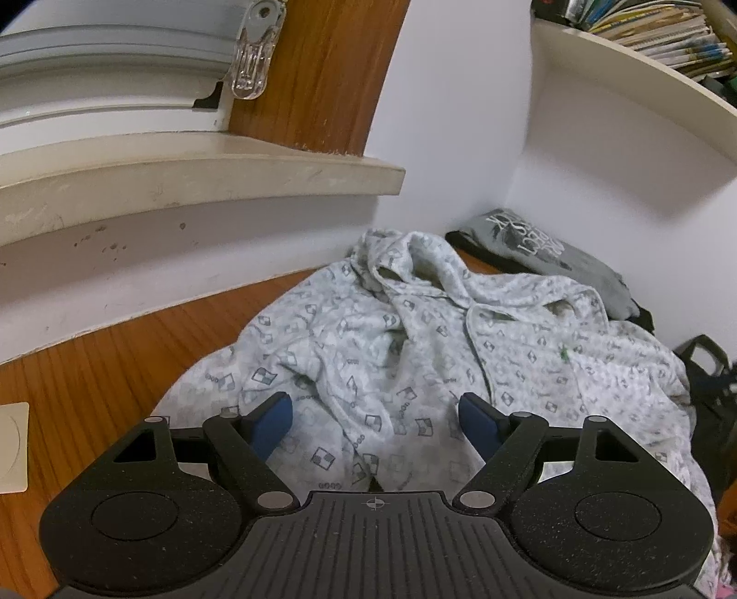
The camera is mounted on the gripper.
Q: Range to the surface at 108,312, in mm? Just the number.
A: 179
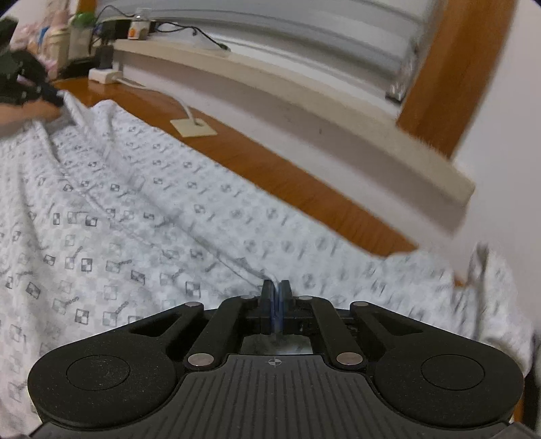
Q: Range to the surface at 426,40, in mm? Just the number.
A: 202
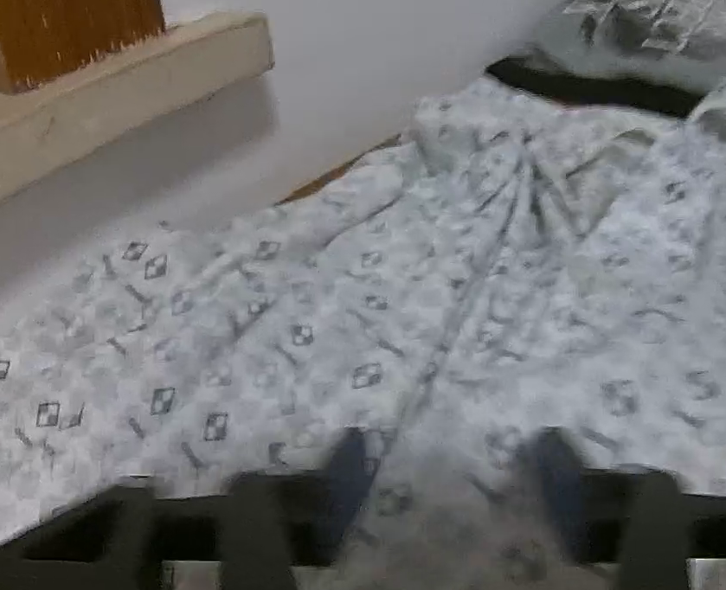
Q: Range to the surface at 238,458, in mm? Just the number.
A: 195
